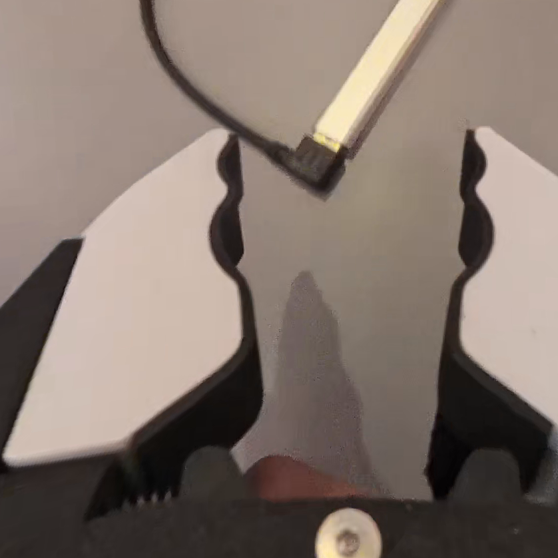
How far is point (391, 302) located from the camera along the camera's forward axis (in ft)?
0.606

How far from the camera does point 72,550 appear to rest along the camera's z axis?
0.058 m

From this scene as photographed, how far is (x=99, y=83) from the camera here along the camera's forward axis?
8.95 inches

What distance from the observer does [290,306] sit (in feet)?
0.637

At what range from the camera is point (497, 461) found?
61 mm
